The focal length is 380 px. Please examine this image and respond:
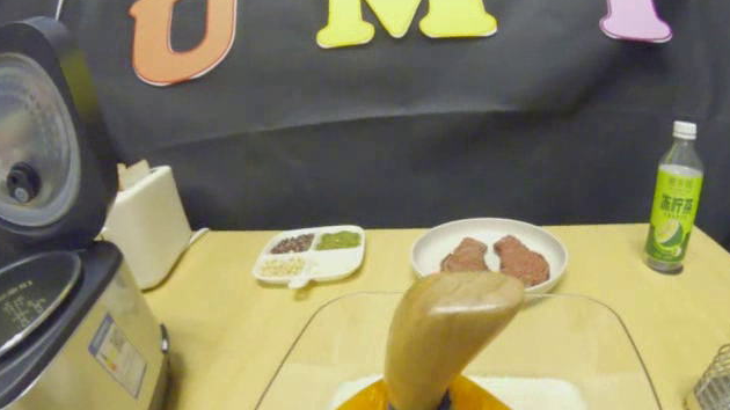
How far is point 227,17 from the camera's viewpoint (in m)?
0.653

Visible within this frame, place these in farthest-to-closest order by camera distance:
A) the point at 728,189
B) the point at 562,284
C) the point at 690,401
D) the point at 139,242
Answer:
the point at 728,189 > the point at 139,242 > the point at 562,284 > the point at 690,401

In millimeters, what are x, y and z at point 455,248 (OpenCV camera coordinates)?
(127, 69, 508)

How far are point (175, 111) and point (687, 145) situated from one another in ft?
2.980

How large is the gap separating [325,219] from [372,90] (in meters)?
0.326

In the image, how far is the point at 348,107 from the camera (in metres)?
0.728

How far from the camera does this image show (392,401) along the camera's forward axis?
110mm

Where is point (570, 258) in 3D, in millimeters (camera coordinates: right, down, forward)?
(287, 83, 459)

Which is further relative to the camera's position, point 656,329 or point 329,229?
point 329,229

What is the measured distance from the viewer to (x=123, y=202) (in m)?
0.455

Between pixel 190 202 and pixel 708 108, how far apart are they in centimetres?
118.2

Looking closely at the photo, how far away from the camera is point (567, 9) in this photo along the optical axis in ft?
1.877

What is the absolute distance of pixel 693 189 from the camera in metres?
0.330

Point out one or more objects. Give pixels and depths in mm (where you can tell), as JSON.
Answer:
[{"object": "glass dish", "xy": [637, 364]}, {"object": "green bottle", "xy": [674, 200], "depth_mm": 348}, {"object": "white container", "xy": [145, 219], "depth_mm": 497}, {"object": "cooker", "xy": [42, 364]}, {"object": "wooden spoon", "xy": [445, 329]}]

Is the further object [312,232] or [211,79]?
[211,79]

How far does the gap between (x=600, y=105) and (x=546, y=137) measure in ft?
0.470

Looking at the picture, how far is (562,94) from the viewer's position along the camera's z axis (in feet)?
2.068

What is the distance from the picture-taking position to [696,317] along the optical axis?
271 millimetres
